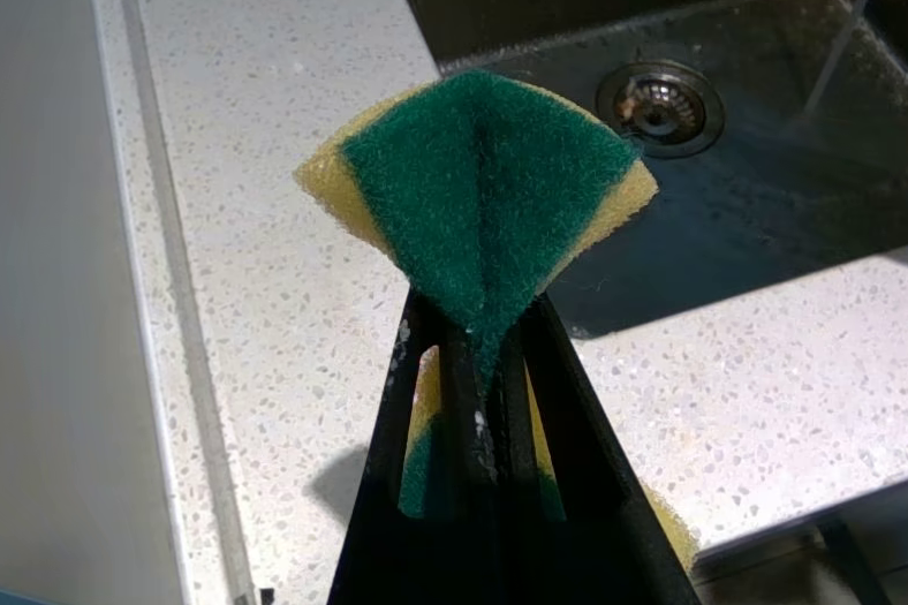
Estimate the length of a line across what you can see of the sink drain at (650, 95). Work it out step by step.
Physical size ≈ 11.5 cm
Edges: (617, 70), (711, 143)
Apparent size = sqrt((711 - 617)^2 + (143 - 70)^2) = 119 px
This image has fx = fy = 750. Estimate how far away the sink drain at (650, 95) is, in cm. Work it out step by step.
Distance from the camera = focal length * physical size / apparent size = 750 * 11.5 / 119 = 72.5 cm
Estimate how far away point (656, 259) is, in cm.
62.0
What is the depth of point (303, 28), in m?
0.444
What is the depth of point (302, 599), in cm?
29.0
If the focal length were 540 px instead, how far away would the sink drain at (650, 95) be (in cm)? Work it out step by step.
Distance from the camera = focal length * physical size / apparent size = 540 * 11.5 / 119 = 52.2 cm
